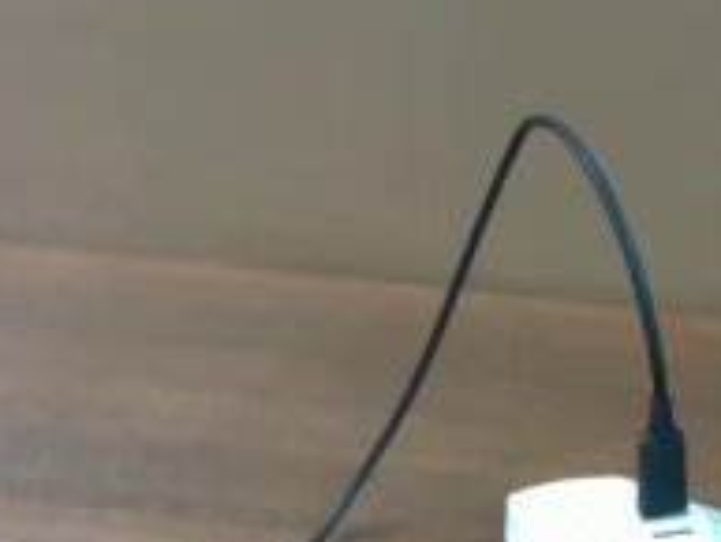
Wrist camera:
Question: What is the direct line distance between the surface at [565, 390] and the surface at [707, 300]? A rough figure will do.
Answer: around 12 cm

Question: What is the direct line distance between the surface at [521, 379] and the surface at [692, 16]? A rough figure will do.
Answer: around 19 cm

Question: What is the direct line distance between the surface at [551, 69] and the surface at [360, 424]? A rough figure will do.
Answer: around 20 cm

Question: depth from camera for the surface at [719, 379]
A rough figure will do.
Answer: around 55 cm

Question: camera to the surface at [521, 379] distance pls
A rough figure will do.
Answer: around 56 cm

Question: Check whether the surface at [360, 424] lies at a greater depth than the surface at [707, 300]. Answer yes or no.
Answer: no

